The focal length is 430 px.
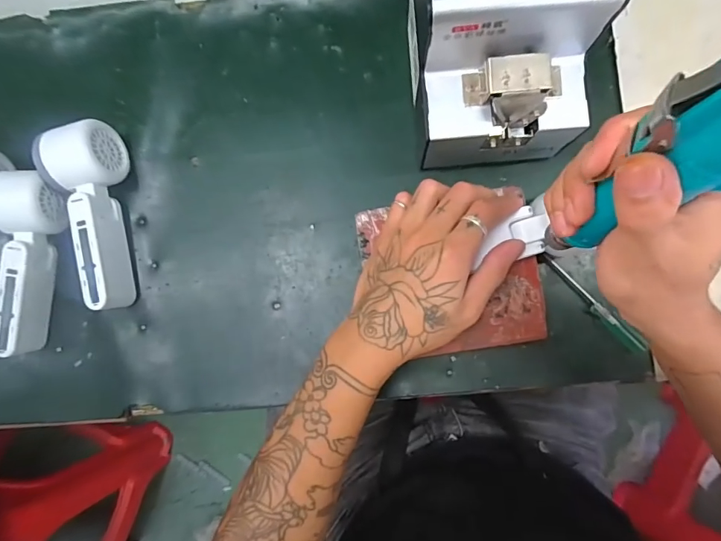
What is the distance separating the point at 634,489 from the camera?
1.001 metres

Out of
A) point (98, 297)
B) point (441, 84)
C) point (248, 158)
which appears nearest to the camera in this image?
point (441, 84)

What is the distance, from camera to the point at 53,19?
0.434m

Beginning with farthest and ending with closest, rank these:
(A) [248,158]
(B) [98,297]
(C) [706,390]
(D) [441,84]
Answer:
(A) [248,158], (B) [98,297], (D) [441,84], (C) [706,390]

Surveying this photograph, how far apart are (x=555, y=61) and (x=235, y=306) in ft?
1.117

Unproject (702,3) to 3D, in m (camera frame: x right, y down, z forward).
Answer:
(0.322, -0.251, 0.402)

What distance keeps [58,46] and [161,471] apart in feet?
3.392

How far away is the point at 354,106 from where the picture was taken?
0.420 meters

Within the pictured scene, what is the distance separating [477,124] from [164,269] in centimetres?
31.4

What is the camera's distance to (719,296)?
386 mm

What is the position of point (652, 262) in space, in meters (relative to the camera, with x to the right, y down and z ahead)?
(0.143, -0.004, 0.210)

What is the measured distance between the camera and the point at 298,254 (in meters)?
0.413

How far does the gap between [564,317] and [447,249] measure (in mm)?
168

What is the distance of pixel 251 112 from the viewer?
0.427 metres

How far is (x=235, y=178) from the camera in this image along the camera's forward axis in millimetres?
423

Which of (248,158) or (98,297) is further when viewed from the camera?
(248,158)

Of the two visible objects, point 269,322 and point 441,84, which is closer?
point 441,84

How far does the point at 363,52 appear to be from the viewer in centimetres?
42.2

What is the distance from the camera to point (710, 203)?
0.203 metres

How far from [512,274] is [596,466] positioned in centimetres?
33.0

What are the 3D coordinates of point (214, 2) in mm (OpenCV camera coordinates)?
(-145, -265, 428)

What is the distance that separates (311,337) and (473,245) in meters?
0.184

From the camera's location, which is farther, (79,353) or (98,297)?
(79,353)
